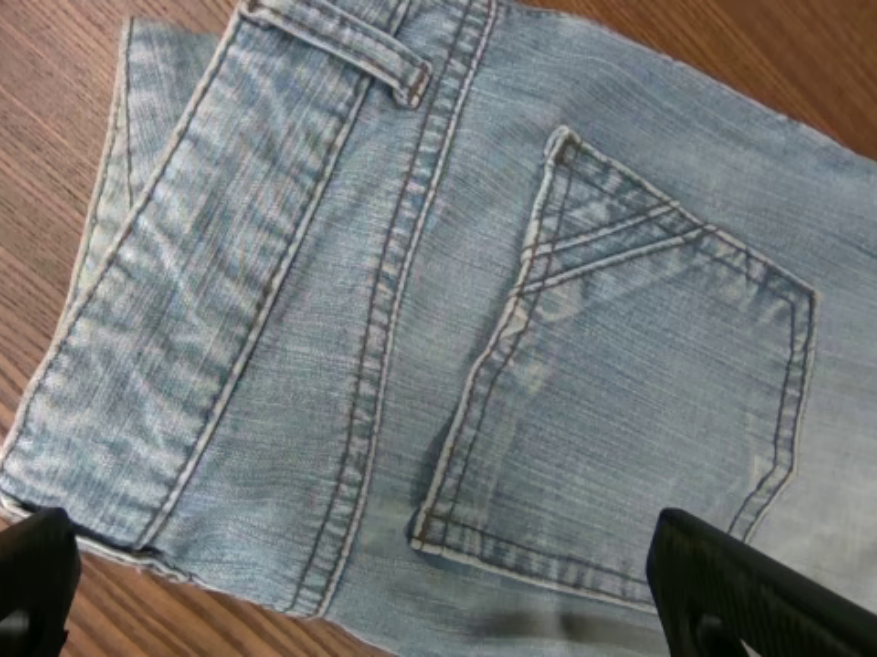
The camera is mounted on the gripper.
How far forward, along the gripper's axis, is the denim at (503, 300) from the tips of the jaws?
About 11.8 cm.
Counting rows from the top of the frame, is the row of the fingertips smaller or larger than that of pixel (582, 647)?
Smaller.
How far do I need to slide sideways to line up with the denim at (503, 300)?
Right 4.7 cm.
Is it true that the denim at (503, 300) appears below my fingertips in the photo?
No.
